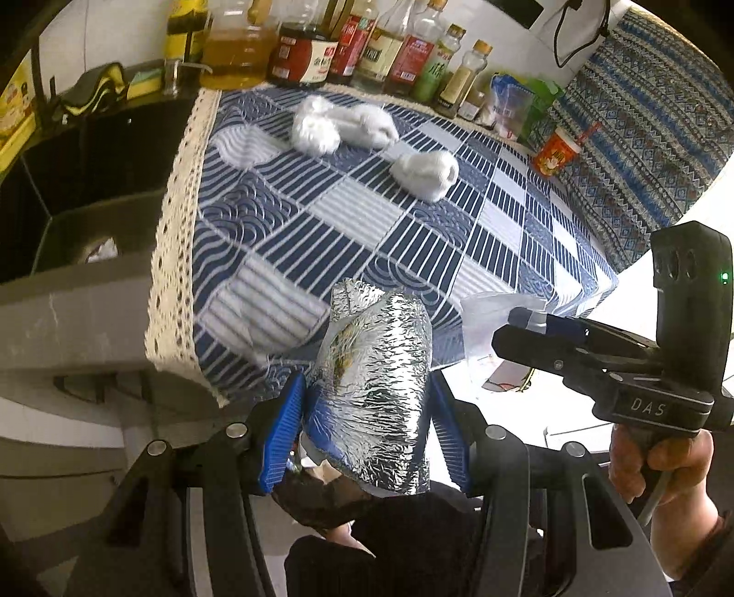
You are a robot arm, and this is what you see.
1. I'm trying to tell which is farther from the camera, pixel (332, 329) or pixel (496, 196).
Pixel (496, 196).
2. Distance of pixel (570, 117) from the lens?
Around 0.524 m.
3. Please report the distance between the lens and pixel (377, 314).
Around 0.110 m.
